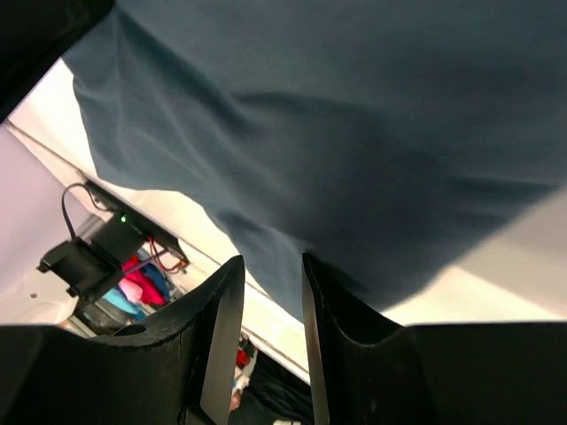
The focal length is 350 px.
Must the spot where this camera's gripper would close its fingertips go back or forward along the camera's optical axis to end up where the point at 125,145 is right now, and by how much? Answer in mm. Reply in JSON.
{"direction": "forward", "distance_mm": 30}

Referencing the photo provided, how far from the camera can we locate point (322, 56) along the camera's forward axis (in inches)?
3.19

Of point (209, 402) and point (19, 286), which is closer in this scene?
point (209, 402)

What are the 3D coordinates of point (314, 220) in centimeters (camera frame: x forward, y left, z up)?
(12.5, -1.1, -0.2)

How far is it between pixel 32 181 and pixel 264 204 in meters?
0.720

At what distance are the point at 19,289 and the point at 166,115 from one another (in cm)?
39.1

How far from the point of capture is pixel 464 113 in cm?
7.3

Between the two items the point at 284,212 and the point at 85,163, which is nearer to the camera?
the point at 284,212

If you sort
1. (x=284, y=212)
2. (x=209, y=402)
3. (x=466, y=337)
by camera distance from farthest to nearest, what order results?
(x=284, y=212)
(x=209, y=402)
(x=466, y=337)

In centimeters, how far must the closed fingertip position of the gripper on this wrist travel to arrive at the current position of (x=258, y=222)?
2.0

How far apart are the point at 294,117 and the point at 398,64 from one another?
3.5cm

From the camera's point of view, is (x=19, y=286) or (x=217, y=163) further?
(x=19, y=286)

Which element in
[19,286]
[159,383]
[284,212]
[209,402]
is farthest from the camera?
[19,286]

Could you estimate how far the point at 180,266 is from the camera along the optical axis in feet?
1.874

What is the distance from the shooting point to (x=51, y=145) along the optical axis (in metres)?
0.497

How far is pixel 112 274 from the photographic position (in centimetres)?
48.5

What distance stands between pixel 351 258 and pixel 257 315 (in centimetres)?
48.2

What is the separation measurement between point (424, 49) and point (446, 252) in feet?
0.193

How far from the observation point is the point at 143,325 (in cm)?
7.7

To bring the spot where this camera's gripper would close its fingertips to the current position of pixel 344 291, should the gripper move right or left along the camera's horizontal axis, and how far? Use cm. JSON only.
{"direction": "right", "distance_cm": 2.2}

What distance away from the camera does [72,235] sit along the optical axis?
50.8 cm

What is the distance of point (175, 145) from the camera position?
0.147 m

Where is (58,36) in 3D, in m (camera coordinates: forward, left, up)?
(0.116, 0.076, 0.060)

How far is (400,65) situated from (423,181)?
3.1 cm

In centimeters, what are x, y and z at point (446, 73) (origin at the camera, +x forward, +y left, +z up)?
(6.8, -3.2, 2.8)

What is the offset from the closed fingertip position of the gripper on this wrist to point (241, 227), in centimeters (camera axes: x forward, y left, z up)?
(3.5, 1.8, 1.2)

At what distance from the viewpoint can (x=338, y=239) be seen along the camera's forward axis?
0.125m
